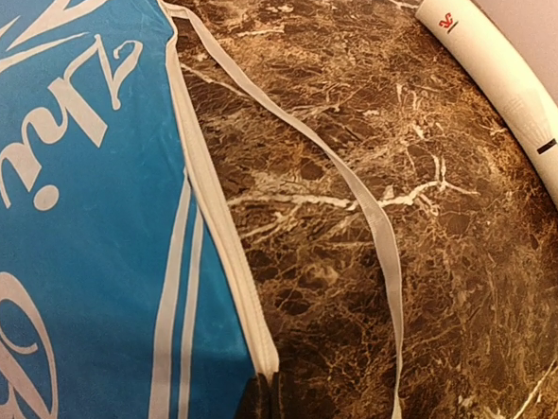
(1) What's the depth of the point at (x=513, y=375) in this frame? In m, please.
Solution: 0.200 metres
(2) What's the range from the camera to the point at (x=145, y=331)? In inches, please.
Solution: 5.8 inches
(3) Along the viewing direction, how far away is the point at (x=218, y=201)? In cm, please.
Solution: 17.6 centimetres
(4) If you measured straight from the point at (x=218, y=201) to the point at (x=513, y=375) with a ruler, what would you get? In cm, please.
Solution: 27.3 centimetres
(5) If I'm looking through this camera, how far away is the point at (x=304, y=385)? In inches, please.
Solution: 6.3 inches
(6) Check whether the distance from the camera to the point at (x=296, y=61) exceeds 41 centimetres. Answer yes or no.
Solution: no
